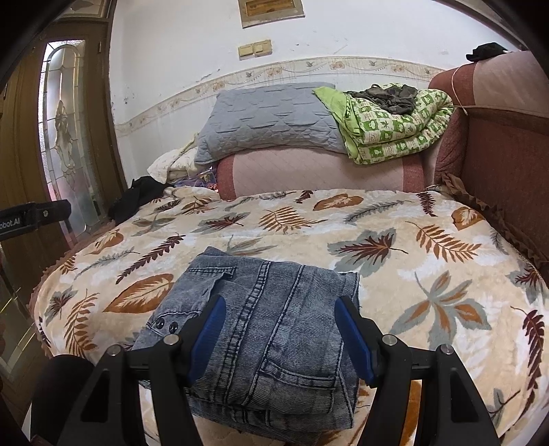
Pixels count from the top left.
So how far away from us is the folded blue denim pants at (275,329) in this picture in centimetres? Format: JSON
Answer: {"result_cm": 18.9}
Is there a leaf-patterned blanket in view? Format: JSON
Answer: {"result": true}
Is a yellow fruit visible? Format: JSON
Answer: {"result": false}
